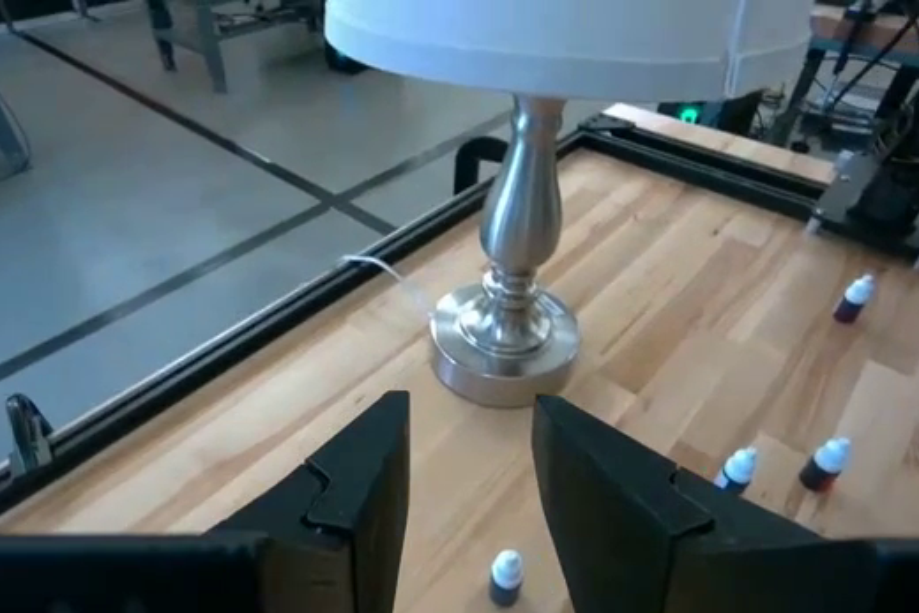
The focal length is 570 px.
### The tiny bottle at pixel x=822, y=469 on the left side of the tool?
no

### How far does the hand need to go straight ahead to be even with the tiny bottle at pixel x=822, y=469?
9.6 inches

